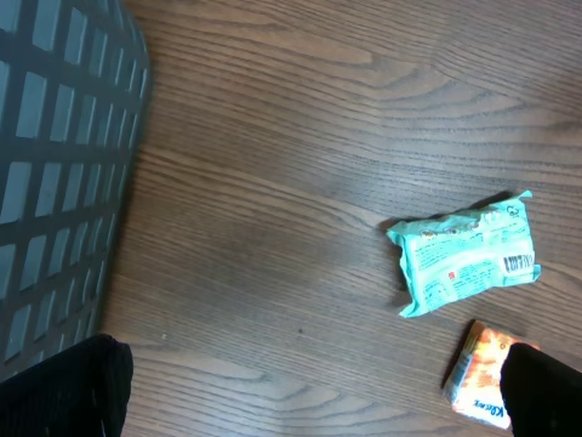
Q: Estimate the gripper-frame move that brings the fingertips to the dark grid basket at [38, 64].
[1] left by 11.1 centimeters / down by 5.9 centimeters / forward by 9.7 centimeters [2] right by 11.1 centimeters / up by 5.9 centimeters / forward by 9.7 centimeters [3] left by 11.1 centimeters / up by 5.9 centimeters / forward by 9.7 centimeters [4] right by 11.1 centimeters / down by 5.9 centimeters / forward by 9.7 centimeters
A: 3
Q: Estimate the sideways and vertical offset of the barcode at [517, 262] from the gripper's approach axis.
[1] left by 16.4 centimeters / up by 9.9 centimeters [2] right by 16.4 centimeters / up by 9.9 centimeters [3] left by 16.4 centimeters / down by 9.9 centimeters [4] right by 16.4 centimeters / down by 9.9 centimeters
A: 4
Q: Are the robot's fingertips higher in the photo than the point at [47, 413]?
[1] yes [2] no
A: 1
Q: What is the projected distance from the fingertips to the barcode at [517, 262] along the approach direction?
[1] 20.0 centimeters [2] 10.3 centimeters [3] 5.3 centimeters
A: 1
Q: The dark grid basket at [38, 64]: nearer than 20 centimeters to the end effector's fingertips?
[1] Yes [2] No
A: 1
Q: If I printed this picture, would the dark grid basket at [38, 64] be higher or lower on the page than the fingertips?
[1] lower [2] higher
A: 2
